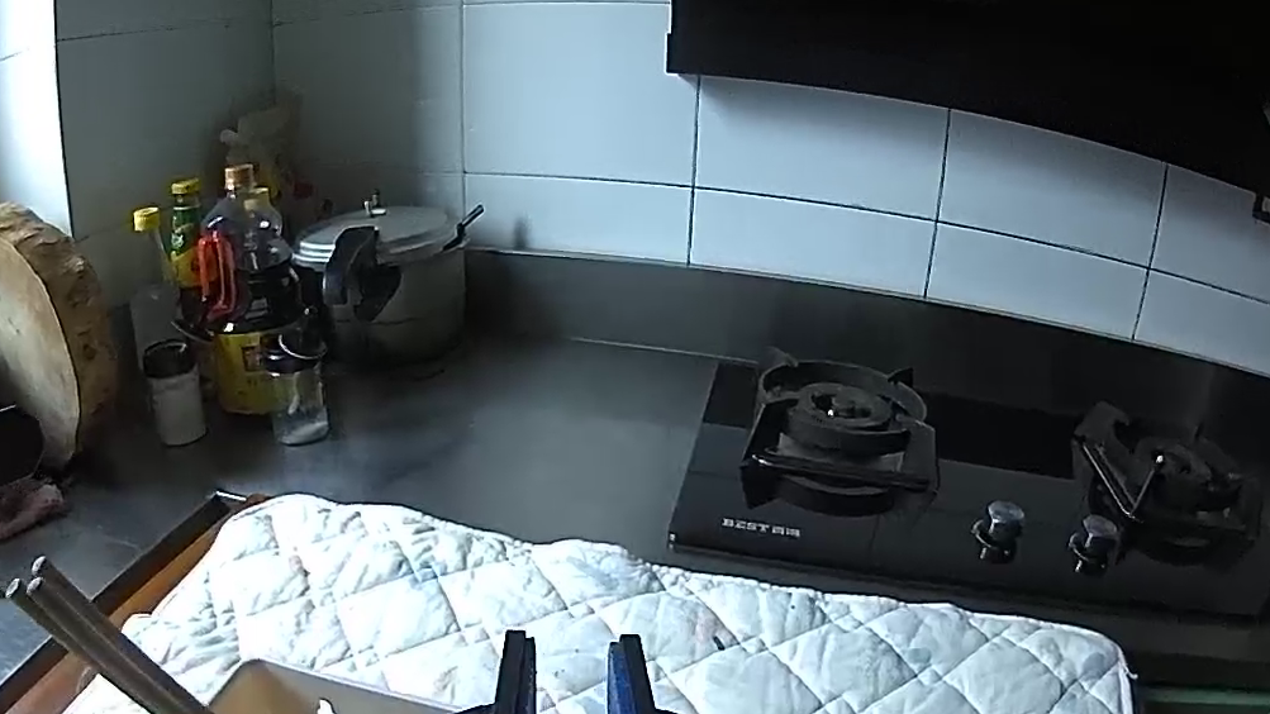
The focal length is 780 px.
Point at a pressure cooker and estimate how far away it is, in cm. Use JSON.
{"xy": [384, 271], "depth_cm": 89.1}
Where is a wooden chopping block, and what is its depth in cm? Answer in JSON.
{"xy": [10, 276], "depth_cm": 61.9}
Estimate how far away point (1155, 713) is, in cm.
52.9
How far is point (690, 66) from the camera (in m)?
0.848
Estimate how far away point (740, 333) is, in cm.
103.2
